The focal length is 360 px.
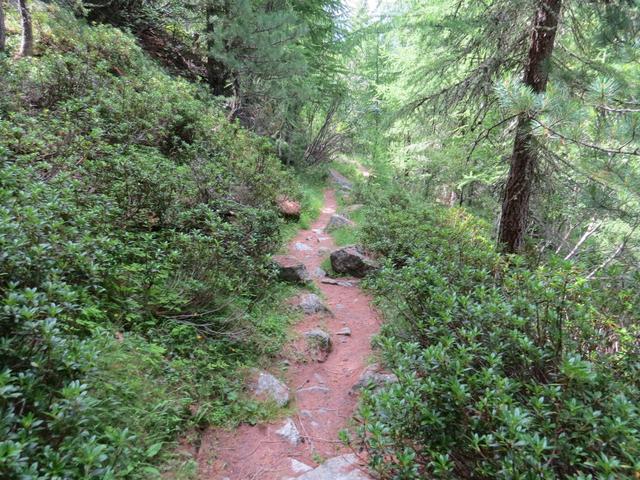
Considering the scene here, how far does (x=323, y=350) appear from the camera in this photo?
4.94 meters

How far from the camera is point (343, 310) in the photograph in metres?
6.21

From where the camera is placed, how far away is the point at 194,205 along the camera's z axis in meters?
5.43

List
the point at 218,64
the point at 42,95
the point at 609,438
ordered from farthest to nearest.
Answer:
the point at 218,64 > the point at 42,95 > the point at 609,438

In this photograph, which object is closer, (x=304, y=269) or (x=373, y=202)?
(x=304, y=269)

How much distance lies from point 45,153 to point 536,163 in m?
6.60

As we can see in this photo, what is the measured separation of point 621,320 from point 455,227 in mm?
4709

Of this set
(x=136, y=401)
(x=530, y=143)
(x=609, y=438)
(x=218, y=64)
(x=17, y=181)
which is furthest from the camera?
(x=218, y=64)

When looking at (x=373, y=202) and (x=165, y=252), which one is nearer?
(x=165, y=252)

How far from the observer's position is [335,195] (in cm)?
1523

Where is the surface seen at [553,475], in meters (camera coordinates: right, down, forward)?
(1.09, 1.10, 1.69)

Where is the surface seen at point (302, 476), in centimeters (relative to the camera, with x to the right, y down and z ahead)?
(-14, 184, 281)

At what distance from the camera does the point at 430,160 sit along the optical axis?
33.8 ft

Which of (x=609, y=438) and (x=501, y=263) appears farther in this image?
(x=501, y=263)

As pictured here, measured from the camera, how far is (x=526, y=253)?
19.3 feet

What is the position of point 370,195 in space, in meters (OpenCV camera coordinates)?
(1.78, -1.57, 12.72)

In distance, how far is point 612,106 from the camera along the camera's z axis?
2914mm

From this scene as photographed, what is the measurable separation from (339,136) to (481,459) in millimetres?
15412

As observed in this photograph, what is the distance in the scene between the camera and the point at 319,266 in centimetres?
785

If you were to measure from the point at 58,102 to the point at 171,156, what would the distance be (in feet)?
6.12

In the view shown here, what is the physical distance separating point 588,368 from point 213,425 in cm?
291

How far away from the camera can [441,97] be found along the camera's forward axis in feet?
23.5

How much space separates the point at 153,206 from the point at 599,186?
496cm
